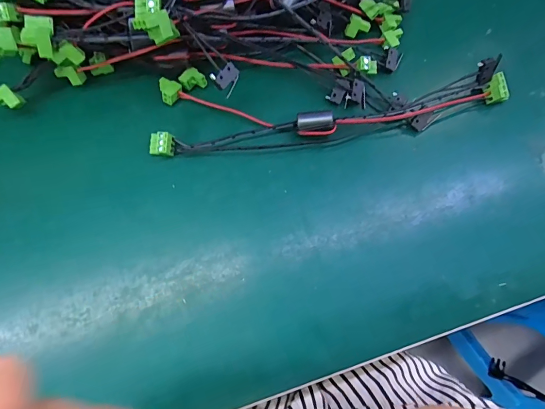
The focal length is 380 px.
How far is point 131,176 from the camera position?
29.5 cm

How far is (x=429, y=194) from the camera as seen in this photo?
0.30 metres

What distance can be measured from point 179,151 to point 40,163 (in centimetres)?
10.8

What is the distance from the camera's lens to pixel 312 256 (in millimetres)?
284

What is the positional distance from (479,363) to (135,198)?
2.952 ft

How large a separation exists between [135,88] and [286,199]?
0.16 m

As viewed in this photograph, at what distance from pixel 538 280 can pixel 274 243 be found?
7.83 inches

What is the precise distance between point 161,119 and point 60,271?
13.8 centimetres

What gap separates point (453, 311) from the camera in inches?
10.86

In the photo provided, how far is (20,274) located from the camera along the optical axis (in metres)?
0.28

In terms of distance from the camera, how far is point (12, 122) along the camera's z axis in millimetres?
305

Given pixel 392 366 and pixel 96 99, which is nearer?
pixel 96 99

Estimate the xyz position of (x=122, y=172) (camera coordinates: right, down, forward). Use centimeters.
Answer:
(-11.6, -2.5, 29.6)

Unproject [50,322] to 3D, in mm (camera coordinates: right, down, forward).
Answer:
(-152, 80, 261)

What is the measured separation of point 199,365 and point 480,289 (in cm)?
20.8

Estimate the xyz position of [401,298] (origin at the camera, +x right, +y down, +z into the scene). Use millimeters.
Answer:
(94, 68, 278)

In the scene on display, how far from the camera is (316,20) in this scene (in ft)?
1.03

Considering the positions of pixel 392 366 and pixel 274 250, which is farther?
pixel 392 366

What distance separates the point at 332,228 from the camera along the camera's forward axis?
0.957ft

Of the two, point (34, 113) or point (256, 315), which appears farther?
point (34, 113)

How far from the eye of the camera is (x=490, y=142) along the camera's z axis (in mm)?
319

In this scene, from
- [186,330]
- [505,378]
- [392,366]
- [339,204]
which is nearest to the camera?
[186,330]

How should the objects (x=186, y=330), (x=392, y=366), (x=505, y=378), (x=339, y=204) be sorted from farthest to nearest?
(x=505, y=378)
(x=392, y=366)
(x=339, y=204)
(x=186, y=330)
